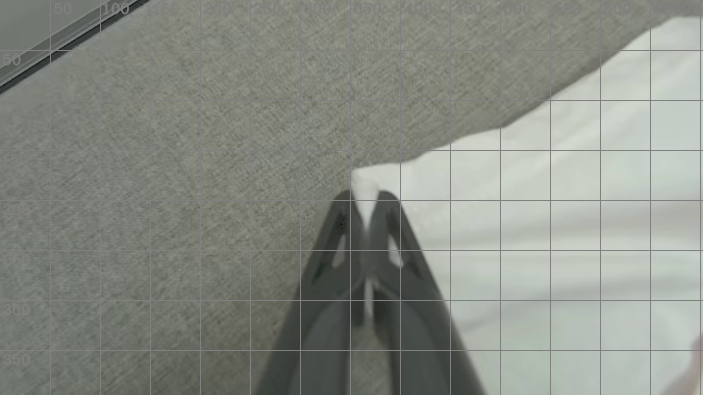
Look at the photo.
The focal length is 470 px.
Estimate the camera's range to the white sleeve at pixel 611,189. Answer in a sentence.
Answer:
That's 13.7 cm.
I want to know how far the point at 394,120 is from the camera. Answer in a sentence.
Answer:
I'd estimate 15.0 cm.
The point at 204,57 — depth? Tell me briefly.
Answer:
Looks like 16.0 cm.
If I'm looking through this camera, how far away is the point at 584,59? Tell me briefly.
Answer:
Roughly 15.8 cm from the viewpoint.
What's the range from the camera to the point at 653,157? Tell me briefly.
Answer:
13.9 cm from the camera.
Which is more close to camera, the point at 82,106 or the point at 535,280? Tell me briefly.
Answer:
The point at 535,280, it seems.
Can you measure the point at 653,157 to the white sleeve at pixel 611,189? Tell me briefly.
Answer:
approx 1.8 cm
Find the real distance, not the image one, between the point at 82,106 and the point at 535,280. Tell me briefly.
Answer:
Roughly 15.0 cm.
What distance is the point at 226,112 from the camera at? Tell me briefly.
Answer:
Somewhere near 15.3 cm.
